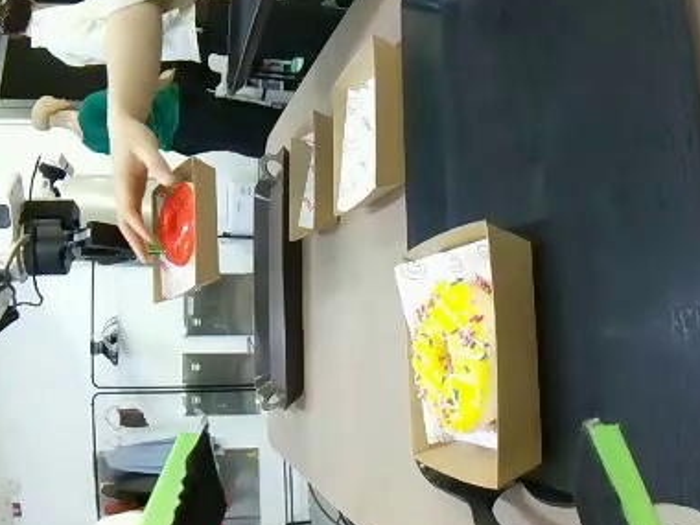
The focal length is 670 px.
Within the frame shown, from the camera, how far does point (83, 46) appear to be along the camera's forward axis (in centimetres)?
226.1

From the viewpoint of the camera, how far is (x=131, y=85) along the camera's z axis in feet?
2.468

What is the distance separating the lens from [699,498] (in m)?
0.235

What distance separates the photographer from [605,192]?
0.997 ft

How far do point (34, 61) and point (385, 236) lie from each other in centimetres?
446.9

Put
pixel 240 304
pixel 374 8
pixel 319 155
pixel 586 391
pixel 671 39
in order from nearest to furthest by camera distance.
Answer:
pixel 671 39 < pixel 586 391 < pixel 374 8 < pixel 319 155 < pixel 240 304

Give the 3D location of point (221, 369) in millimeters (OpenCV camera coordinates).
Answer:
(-880, 731, 4483)

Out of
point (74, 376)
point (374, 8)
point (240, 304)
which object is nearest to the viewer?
point (374, 8)

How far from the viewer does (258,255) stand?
1.169 m

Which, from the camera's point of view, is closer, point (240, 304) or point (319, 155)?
point (319, 155)

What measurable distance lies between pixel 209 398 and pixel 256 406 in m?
0.336

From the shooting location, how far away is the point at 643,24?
0.272 metres

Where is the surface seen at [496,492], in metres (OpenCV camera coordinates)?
(0.087, 0.139, 0.378)

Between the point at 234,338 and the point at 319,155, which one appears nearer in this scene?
the point at 319,155

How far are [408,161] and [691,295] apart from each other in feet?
0.914

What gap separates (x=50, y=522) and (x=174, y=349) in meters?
1.492

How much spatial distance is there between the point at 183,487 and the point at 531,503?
290mm

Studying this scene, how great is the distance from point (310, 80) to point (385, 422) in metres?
0.531

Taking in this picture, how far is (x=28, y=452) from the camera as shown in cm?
398.0

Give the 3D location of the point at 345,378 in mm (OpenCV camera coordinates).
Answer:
(-6, 129, 735)

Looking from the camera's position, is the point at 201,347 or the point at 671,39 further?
the point at 201,347

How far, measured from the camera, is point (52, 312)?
4.130 metres

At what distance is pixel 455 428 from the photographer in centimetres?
39.6
